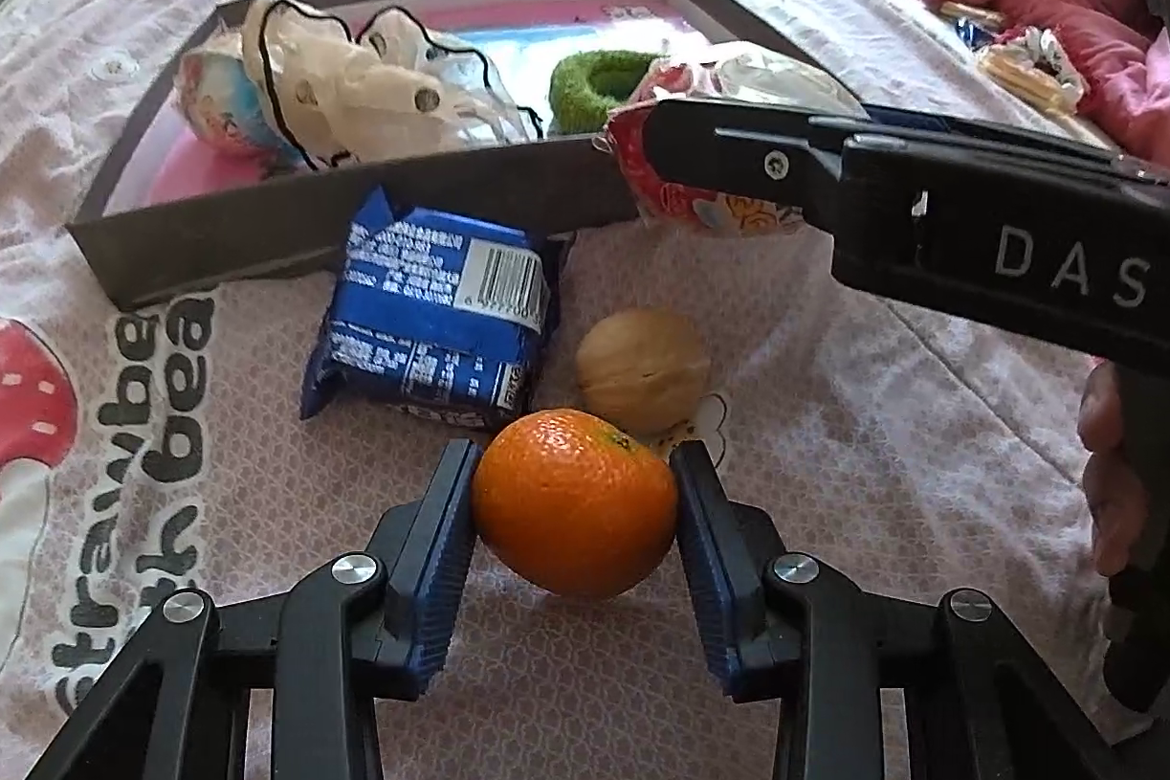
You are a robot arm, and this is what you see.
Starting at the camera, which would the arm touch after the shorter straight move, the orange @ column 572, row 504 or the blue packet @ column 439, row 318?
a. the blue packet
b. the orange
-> b
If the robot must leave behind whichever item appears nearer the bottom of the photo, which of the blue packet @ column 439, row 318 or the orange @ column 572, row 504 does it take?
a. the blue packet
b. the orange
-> a
